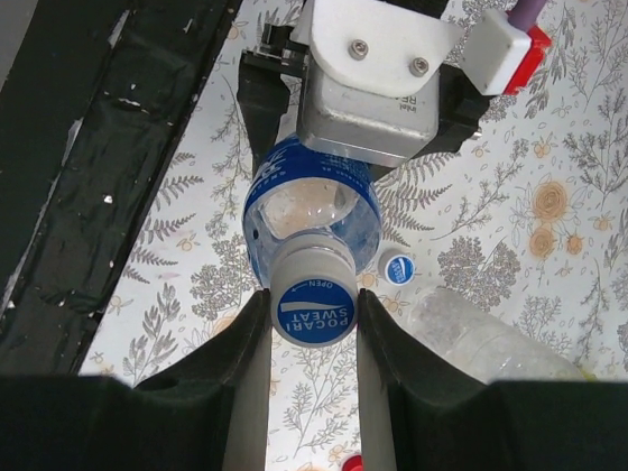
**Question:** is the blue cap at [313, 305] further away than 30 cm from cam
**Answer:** no

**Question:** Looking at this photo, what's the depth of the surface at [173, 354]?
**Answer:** about 37.7 cm

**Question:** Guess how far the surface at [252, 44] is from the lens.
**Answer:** about 35.2 cm

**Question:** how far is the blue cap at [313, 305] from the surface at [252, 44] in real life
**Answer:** about 28.0 cm

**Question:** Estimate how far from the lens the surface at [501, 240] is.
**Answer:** about 42.4 cm

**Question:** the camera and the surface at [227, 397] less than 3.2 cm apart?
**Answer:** no

